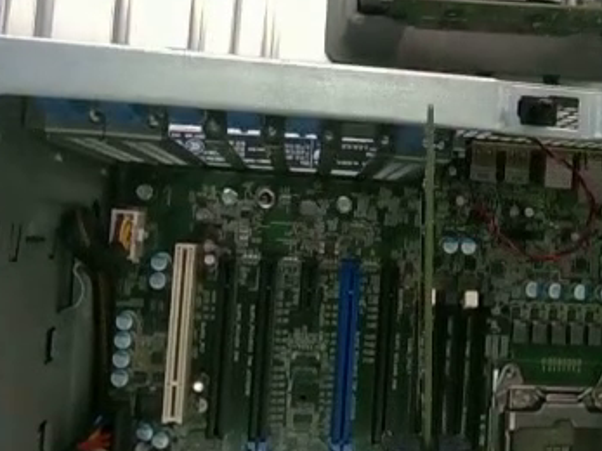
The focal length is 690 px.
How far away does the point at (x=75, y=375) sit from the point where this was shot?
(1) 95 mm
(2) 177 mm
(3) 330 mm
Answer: (3)
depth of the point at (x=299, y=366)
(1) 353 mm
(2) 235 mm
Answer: (1)
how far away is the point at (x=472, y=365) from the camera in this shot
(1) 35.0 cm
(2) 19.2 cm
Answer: (1)
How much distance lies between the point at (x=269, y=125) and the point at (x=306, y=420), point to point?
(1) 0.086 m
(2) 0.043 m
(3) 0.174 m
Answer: (3)
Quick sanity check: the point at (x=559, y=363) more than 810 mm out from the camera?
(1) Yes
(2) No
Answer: (2)
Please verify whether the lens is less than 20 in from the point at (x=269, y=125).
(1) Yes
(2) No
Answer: (1)
